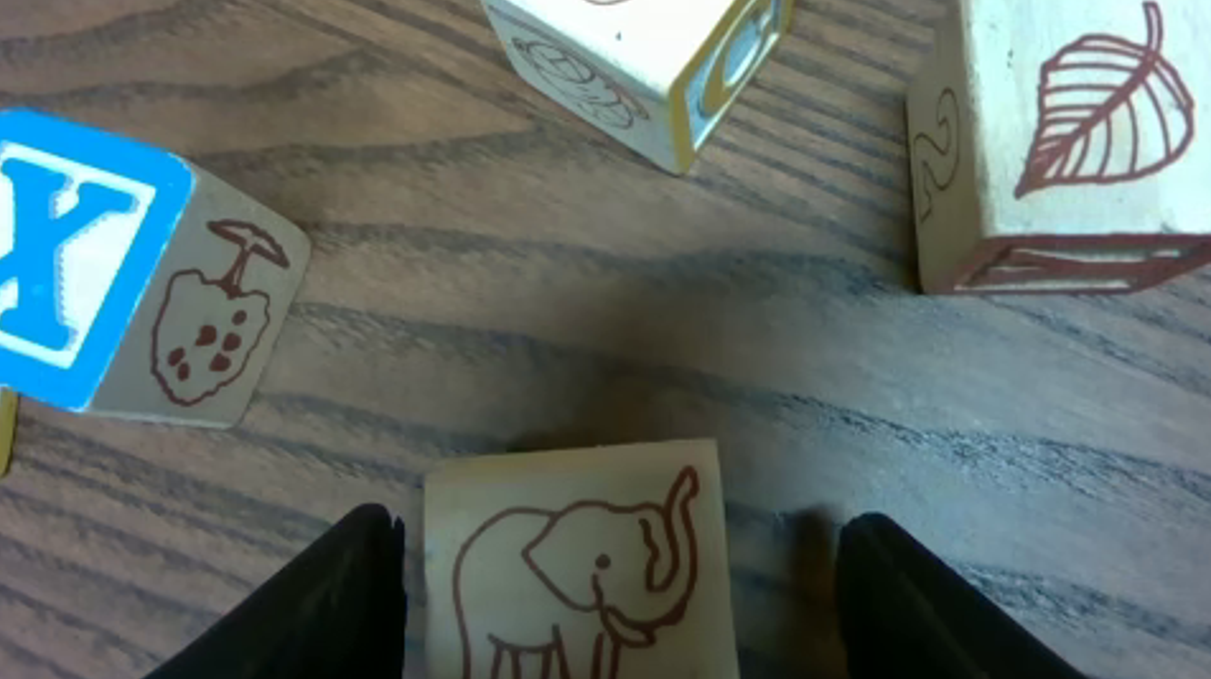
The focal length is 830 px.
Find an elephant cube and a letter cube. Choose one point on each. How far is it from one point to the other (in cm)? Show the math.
Elephant cube: at (578, 537), depth ≈ 8.1 cm
Letter cube: at (97, 288), depth ≈ 9.2 cm
Offset across the image ≈ 6.0 cm
Depth offset = 9.2 - 8.1 = 1.1 cm
Straight-line distance = sqrt(offset across the image^2 + depth offset^2) = sqrt(6.0^2 + 1.1^2) = 6.1 cm
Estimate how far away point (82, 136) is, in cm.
9.7
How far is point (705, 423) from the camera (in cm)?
11.2
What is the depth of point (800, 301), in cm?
11.5
